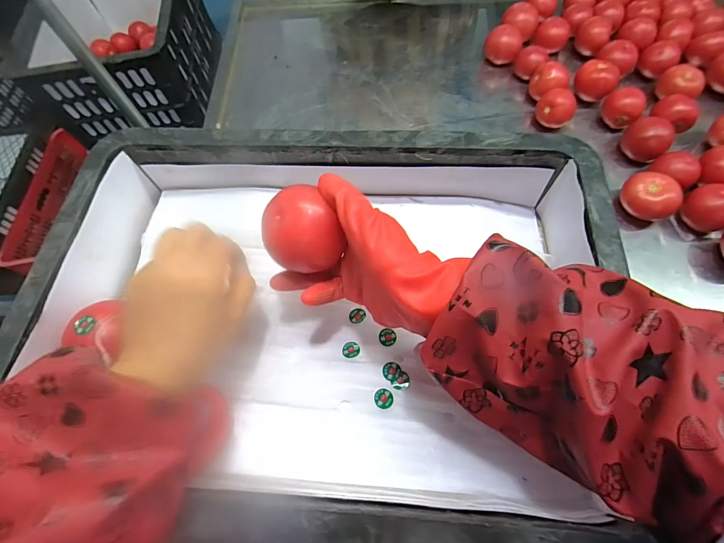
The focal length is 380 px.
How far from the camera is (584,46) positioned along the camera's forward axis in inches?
27.97

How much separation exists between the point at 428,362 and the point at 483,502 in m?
0.134

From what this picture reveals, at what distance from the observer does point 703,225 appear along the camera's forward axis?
549mm

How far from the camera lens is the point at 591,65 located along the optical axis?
64.6cm

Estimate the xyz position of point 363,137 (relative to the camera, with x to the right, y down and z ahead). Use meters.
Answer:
(0.002, -0.129, 0.364)

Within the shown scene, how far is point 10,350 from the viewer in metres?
0.297

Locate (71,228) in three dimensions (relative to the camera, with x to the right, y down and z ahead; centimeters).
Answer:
(-26.3, -3.9, 34.4)

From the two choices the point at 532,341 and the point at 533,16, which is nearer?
the point at 532,341

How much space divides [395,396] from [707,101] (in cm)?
81.5

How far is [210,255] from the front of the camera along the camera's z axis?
273 mm

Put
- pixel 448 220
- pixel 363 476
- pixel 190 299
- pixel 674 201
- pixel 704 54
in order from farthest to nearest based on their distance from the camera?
pixel 704 54
pixel 674 201
pixel 448 220
pixel 363 476
pixel 190 299

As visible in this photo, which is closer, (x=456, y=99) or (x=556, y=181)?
(x=556, y=181)

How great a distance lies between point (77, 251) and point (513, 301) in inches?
14.57

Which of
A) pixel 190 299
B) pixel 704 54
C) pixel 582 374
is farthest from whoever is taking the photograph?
pixel 704 54

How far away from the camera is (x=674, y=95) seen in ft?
1.985

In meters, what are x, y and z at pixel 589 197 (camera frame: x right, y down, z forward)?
(0.193, -0.062, 0.317)

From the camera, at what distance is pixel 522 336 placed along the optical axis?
215mm

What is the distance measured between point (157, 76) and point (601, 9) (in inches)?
35.02

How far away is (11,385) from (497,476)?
0.332 metres

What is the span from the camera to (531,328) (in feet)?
0.693

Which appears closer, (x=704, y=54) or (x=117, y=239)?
(x=117, y=239)

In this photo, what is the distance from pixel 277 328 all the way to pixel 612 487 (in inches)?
11.07

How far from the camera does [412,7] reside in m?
0.848
